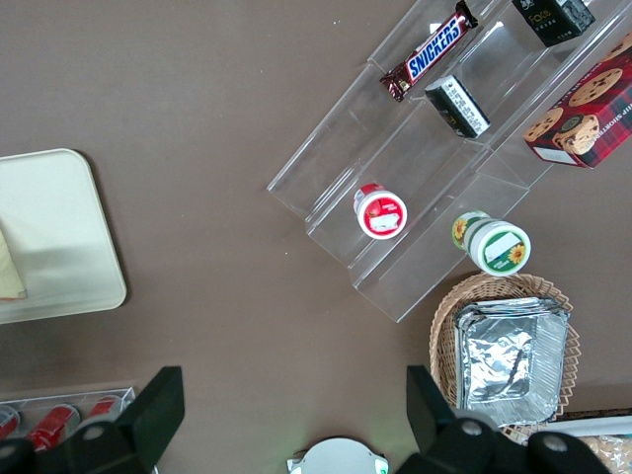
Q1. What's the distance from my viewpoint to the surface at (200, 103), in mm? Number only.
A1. 556

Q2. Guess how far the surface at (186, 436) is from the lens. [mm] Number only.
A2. 718

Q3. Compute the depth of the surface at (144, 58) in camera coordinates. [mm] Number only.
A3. 537

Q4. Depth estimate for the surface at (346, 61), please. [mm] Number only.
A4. 546

